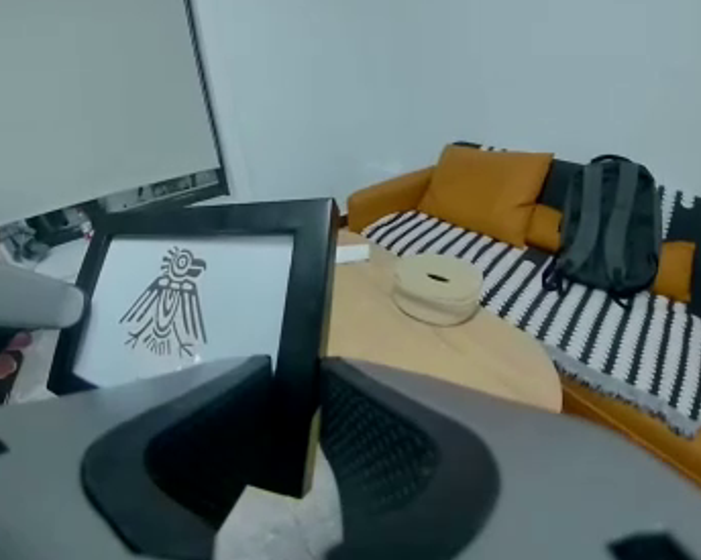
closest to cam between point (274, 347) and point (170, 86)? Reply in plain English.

I'd say point (274, 347).

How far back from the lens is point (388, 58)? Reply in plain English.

The camera is 153 cm from point (388, 58).

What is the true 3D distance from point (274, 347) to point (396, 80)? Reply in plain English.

191 cm or so.

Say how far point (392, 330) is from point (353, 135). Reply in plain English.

My estimate is 156 cm.

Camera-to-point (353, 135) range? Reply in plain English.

The camera is 188 cm from point (353, 135).

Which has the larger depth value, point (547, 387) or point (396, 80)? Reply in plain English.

Point (396, 80) is further away.

